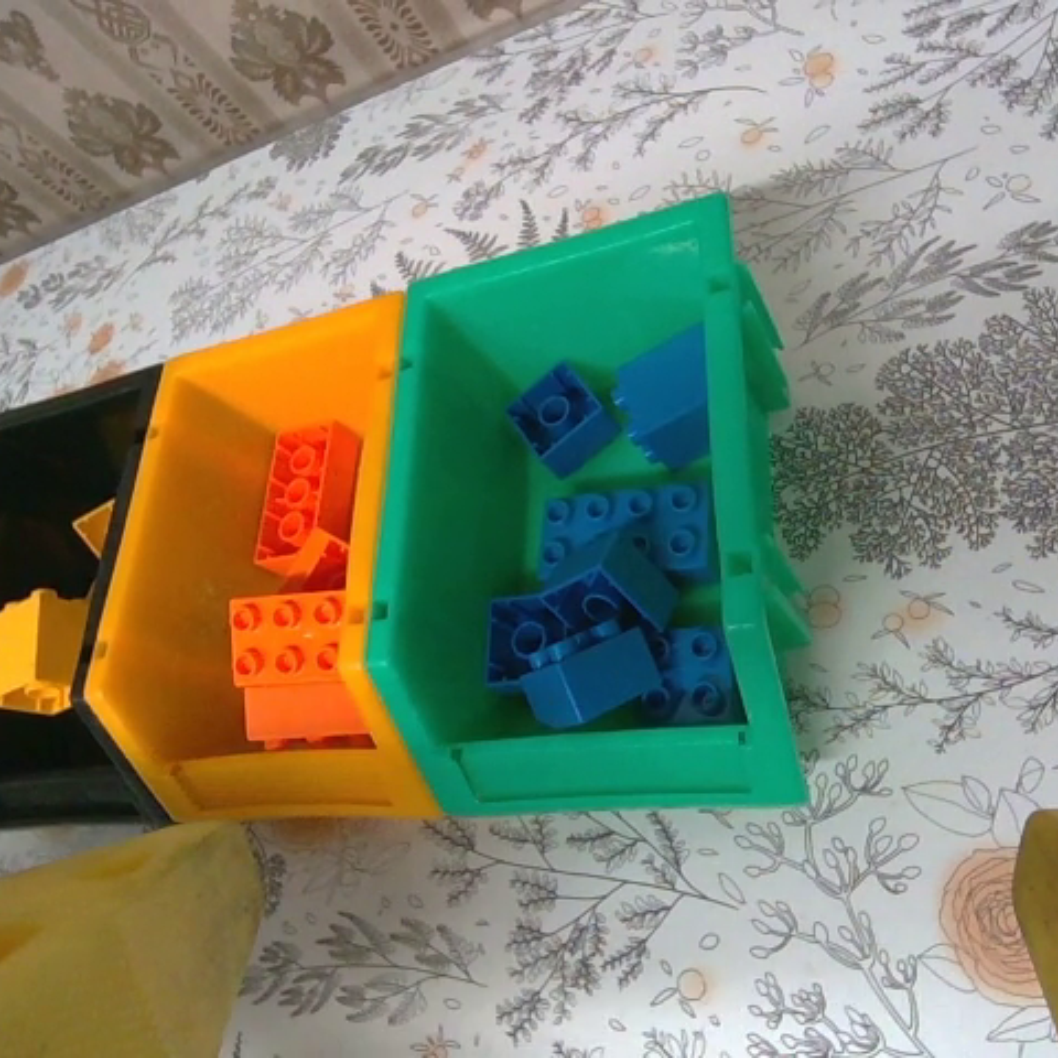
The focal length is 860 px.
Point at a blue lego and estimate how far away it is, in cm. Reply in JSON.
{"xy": [563, 419], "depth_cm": 32.7}
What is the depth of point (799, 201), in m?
0.352
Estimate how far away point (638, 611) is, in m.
0.281
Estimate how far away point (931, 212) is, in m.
0.326
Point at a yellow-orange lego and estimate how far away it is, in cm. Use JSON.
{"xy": [34, 633], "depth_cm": 34.6}
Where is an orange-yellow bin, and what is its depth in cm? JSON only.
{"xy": [162, 693], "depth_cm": 31.7}
